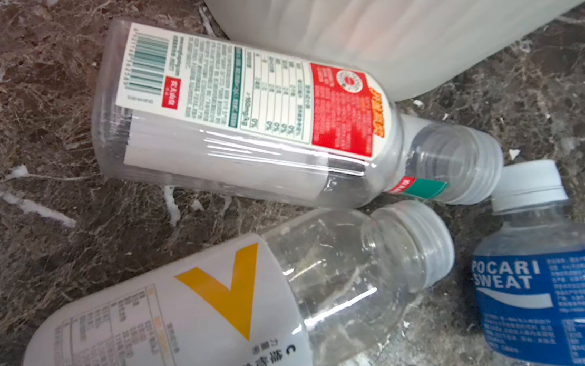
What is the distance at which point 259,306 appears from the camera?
5.25 inches

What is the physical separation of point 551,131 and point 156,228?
0.27 m

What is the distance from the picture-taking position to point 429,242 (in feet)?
0.57

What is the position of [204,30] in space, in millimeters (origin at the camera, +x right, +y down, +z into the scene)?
(-57, -90, 219)

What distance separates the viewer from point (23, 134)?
0.18 m

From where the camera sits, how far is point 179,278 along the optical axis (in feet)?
0.45

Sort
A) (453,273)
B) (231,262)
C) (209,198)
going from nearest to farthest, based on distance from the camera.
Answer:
(231,262)
(209,198)
(453,273)

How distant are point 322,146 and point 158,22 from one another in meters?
0.14

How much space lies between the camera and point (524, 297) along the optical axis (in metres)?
0.19

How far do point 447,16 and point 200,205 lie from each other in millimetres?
142

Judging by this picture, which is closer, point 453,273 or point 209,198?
point 209,198

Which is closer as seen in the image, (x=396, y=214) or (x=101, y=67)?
(x=101, y=67)

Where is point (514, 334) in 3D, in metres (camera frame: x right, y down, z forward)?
(0.104, 0.068, 0.190)

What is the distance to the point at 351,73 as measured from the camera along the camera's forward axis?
6.80 inches

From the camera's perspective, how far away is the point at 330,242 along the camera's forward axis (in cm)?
15.8

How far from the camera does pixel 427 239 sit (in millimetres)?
175

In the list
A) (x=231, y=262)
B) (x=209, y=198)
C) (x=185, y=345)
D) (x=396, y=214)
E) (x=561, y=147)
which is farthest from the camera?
(x=561, y=147)

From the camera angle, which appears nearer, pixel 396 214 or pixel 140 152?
pixel 140 152

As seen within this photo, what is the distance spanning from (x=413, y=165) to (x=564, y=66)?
6.74 inches

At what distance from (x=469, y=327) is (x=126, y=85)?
22.4cm

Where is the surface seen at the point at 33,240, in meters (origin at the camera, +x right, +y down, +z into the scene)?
(-0.139, 0.029, 0.171)

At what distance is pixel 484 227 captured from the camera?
0.799ft

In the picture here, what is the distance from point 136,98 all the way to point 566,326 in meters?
0.20
